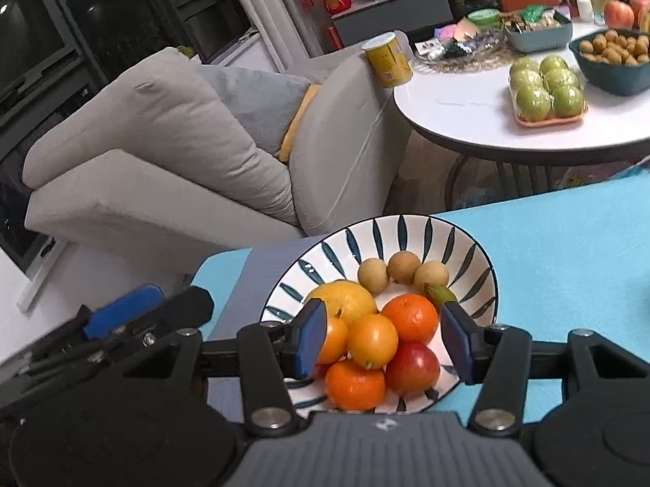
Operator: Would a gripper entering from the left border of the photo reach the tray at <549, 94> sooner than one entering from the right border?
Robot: no
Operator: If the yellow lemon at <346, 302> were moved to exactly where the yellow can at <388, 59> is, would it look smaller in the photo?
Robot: yes
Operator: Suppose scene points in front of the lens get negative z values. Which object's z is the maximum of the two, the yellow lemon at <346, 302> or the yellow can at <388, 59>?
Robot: the yellow lemon
